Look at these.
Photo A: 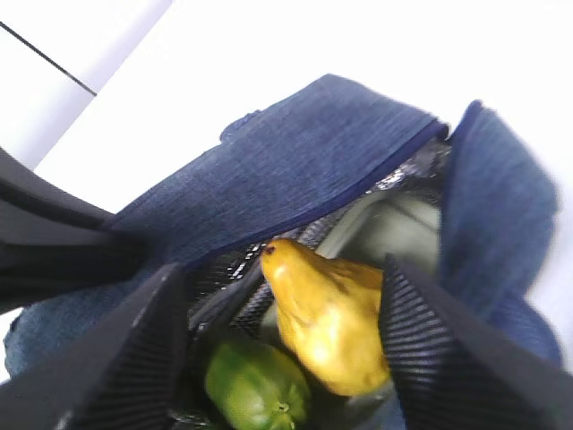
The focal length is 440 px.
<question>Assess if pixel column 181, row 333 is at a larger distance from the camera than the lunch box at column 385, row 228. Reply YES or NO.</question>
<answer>NO</answer>
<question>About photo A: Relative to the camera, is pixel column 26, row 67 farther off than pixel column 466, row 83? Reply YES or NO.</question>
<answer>YES</answer>
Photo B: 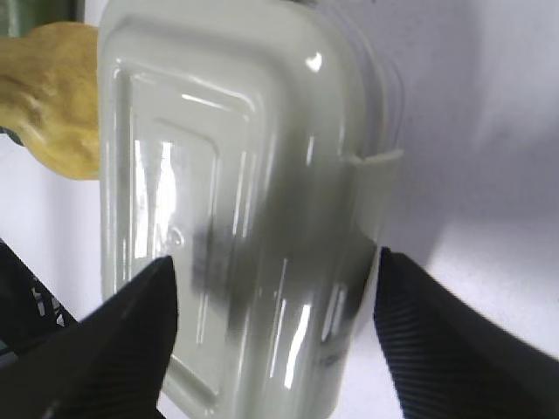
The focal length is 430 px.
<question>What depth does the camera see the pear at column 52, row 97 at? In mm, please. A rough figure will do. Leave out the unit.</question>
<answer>185</answer>
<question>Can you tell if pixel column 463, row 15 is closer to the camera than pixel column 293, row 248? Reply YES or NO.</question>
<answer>NO</answer>
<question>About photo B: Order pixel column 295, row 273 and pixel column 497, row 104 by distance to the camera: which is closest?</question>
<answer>pixel column 295, row 273</answer>
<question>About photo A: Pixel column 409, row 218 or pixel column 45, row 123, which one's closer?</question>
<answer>pixel column 409, row 218</answer>
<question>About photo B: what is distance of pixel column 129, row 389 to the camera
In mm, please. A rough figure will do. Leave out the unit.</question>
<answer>84</answer>
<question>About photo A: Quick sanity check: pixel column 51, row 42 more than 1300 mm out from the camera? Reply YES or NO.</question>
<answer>NO</answer>
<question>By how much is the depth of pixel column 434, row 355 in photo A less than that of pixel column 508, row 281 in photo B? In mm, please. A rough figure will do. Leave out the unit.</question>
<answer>46</answer>
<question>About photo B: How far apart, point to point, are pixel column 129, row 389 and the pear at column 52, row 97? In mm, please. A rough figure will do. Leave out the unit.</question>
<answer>145</answer>
